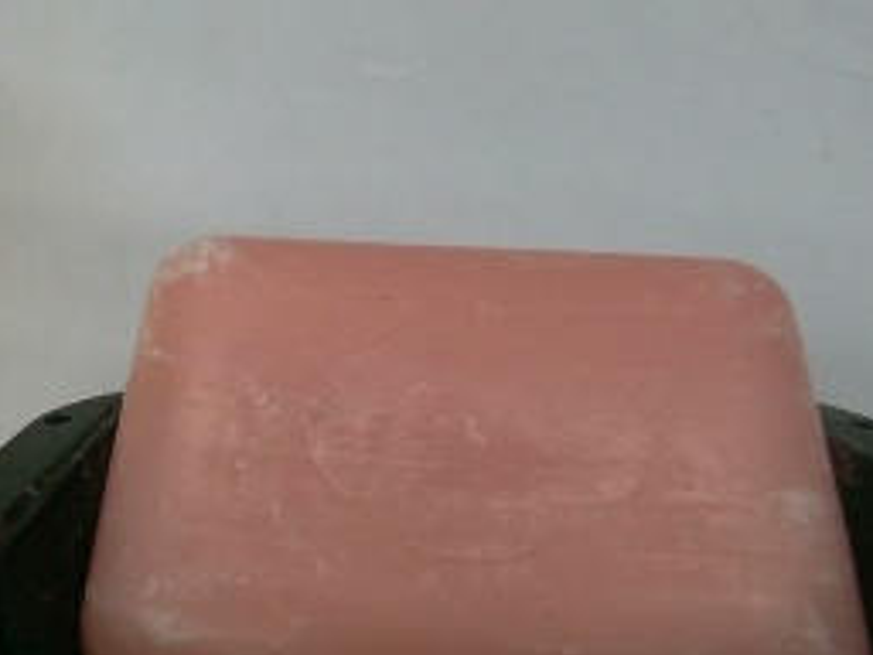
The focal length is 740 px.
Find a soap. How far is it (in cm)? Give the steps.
Location: (472, 513)
Endpoints: (115, 468), (837, 503)
Apparent span = √((837 - 115)² + (503 - 468)²) = 723 px
Actual span ≈ 7.0 cm
Distance = focal length · actual span / apparent span = 740 · 7.0 / 723 = 7.2 cm
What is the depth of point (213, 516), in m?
0.07
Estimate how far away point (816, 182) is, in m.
0.13
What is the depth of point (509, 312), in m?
0.08
